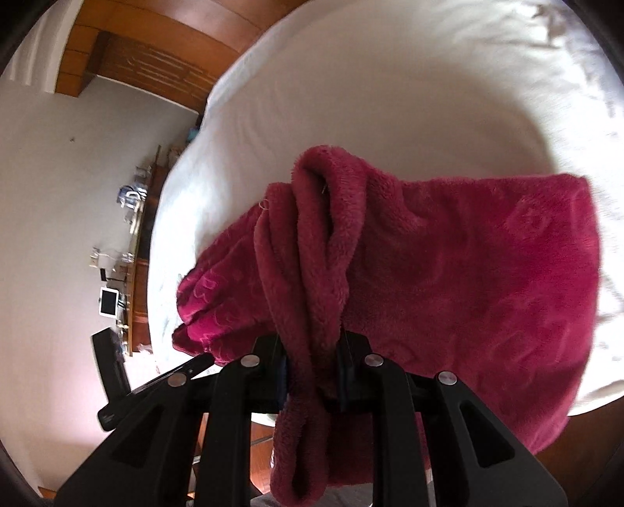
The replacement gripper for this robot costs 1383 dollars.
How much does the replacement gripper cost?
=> The replacement gripper costs 1383 dollars.
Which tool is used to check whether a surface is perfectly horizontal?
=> a spirit level
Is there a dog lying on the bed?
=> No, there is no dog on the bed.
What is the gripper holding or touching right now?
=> a fuzzy dark pink cloth
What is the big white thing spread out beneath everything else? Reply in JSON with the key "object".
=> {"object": "white bedding"}
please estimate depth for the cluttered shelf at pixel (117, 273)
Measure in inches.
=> 69.0in
